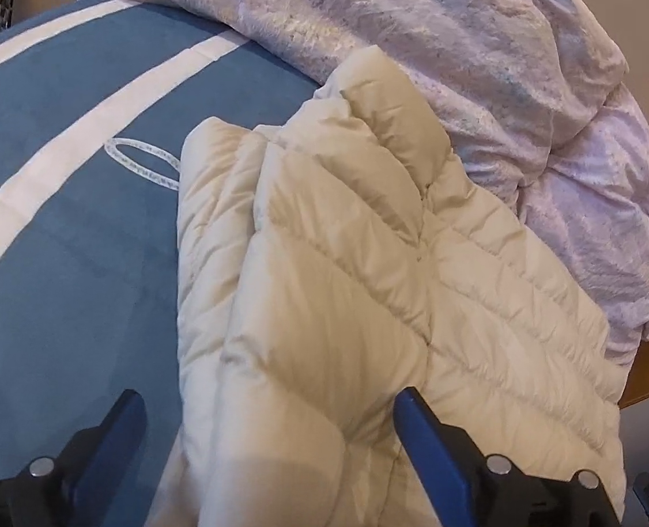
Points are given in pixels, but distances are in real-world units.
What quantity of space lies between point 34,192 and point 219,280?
0.11 m

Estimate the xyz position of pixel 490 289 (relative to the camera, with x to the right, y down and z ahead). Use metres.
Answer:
(0.097, 0.013, 0.189)

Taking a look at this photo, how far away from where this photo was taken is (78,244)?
13.1cm

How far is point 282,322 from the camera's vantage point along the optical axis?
0.304 ft

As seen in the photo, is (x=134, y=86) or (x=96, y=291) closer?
(x=96, y=291)

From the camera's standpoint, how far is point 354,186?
149mm

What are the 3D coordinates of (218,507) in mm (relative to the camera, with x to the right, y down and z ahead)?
(-25, 60, 69)

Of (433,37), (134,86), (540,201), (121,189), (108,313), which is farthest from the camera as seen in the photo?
(540,201)

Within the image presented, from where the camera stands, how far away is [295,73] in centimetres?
33.7

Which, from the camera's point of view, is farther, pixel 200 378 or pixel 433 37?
pixel 433 37

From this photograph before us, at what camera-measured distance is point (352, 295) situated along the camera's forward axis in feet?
0.39

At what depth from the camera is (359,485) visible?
105 millimetres

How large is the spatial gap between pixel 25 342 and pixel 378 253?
14.5 centimetres

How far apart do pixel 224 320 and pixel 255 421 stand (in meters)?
0.04

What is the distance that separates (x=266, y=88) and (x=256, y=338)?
26.8 cm

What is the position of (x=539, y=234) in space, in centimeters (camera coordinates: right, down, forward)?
(32.3, -5.1, 45.9)

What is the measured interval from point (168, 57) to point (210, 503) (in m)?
0.31

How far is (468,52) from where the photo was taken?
322 millimetres

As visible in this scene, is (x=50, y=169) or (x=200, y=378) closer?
(x=200, y=378)

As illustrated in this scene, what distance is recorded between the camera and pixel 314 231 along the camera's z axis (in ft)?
0.39

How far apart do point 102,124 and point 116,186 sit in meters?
0.05

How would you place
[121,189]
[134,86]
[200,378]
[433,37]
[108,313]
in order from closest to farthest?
[200,378], [108,313], [121,189], [134,86], [433,37]

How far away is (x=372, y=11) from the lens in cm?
30.0
